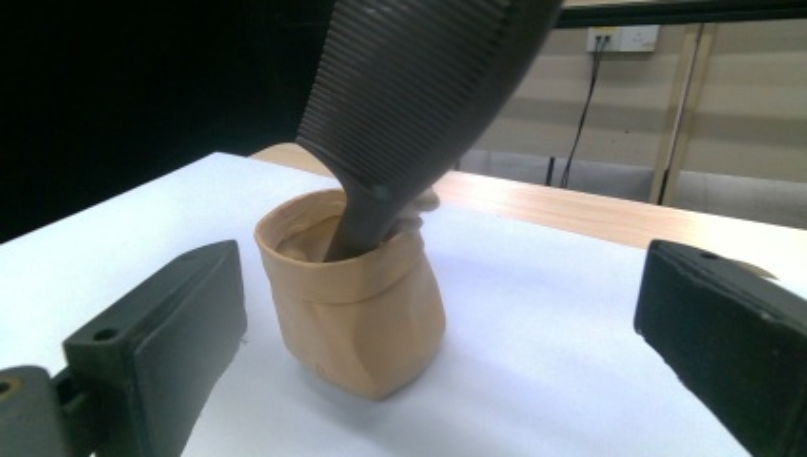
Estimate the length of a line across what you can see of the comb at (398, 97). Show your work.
Actual size ≈ 4.9 cm
Edges: (326, 43), (467, 149)
Size in pixels = sqrt((467 - 326)^2 + (149 - 43)^2) = 176 px
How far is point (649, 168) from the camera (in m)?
1.265
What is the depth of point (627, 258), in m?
0.259
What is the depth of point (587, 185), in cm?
158.2
